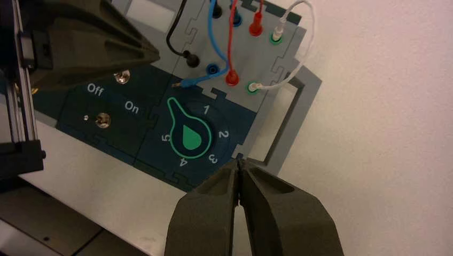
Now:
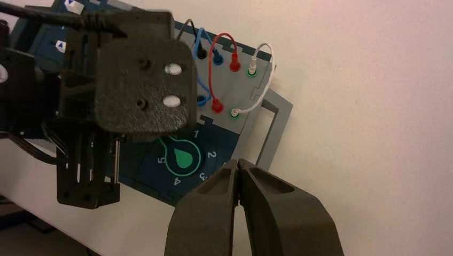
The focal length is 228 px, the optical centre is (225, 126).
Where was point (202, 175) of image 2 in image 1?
[211, 157]
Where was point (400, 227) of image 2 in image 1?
[419, 217]
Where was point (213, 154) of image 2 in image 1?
[226, 134]
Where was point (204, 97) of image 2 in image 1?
[218, 67]
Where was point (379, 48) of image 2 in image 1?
[428, 12]
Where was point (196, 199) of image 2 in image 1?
on the gripper
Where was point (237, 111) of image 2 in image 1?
[257, 86]
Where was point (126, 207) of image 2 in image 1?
[128, 183]
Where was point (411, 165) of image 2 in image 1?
[442, 153]
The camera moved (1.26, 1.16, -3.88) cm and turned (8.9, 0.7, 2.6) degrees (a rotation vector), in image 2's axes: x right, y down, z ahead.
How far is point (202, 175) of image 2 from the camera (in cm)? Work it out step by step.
Same point in image 1: (211, 157)
Lens distortion: small
Corrected for the turn = (211, 157) rotated by (-8.9, -0.7, -2.6) degrees = (210, 195)
Parallax in y = 195 - 175 = 20 px
Pixels from centre = 195 - 126 = 69 px
Depth = (focal length × move down - pixels from centre × move ahead) / parallax = (228 × 1.16 - 69 × (-3.88)) / 20 = (264.48 - (-267.72)) / 20 = 532.2 / 20 = 26.6 cm
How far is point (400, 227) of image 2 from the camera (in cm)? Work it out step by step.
Same point in image 1: (419, 217)
Lens distortion: small
Corrected for the turn = (419, 217) rotated by (-8.9, -0.7, -2.6) degrees = (434, 250)
Parallax in x = 434 - 400 = 34 px
Pixels from centre = 434 - 225 = 209 px
Depth = (focal length × move right - pixels from centre × move ahead) / parallax = (228 × 1.26 - 209 × (-3.88)) / 34 = (287.28 - (-810.92)) / 34 = 1098.2 / 34 = 32.3 cm
